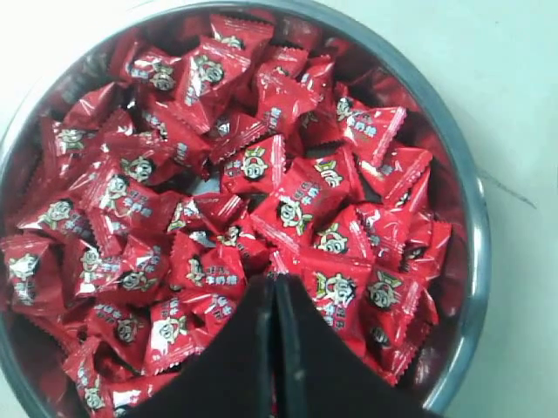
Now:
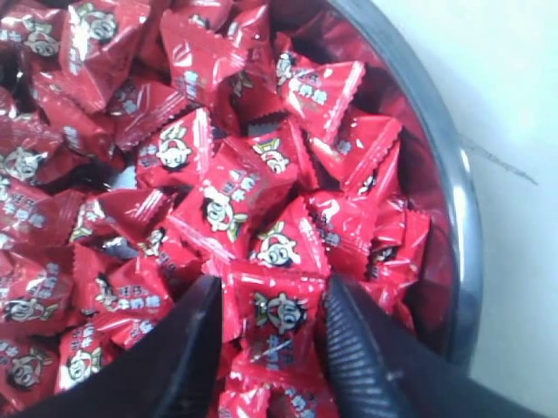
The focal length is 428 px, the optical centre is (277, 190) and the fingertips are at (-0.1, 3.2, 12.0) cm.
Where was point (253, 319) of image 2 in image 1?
[314, 293]
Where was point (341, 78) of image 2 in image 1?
[387, 119]
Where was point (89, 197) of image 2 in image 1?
[184, 197]
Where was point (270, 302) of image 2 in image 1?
[328, 280]
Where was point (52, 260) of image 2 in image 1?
[156, 243]
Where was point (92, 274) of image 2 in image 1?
[186, 256]
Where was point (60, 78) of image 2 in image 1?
[174, 107]
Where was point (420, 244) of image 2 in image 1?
[443, 246]
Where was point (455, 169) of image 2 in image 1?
[472, 191]
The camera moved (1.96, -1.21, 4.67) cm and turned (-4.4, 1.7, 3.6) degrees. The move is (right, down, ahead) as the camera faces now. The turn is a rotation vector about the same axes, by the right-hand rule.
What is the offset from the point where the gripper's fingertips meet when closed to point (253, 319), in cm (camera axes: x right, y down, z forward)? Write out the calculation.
Match in image 1: (314, 293)
Lens distortion: small
Corrected for the turn = (314, 293) rotated by (4.4, -1.7, -3.6) degrees = (306, 257)
Disparity in y = 257 − 319 = -62 px
Pixels from centre = 257 − 190 = 67 px
Depth = (focal length × move down − pixels from centre × move ahead) / disparity = (428 × (-1.21) − 67 × 4.67) / (-62) = (-517.88 − 312.89) / (-62) = -830.77 / (-62) = 13.4 cm
Right of the camera = (x − centre x) × depth / focal length = (253 − 277) × 13.4 / 428 = -0.8 cm
Down from the camera = (y − centre y) × depth / focal length = (319 − 190) × 13.4 / 428 = 4.0 cm
From the fingertips = (right, down, depth) − fingertips = (-0.8, 4.0, 13.4) − (-0.1, 3.2, 12.0) = (-0.7, 0.8, 1.4) cm
Between the fingers? maybe
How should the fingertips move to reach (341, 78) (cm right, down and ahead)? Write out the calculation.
Match in image 1: (387, 119)
Lens distortion: small
Corrected for the turn = (387, 119) rotated by (4.4, -1.7, -3.6) degrees = (370, 79)
Disparity in x = 370 − 341 = 29 px
Pixels from centre = 370 − 277 = 93 px
Depth = (focal length × move right − pixels from centre × move ahead) / disparity = (428 × 1.96 − 93 × 4.67) / 29 = (838.88 − 434.31) / 29 = 404.57 / 29 = 14.0 cm
Right of the camera = (x − centre x) × depth / focal length = (341 − 277) × 14.0 / 428 = 2.1 cm
Down from the camera = (y − centre y) × depth / focal length = (78 − 190) × 14.0 / 428 = -3.7 cm
From the fingertips = (right, down, depth) − fingertips = (2.1, -3.7, 14.0) − (-0.1, 3.2, 12.0) = (2.2, -6.9, 2.0) cm
Between the fingers? no
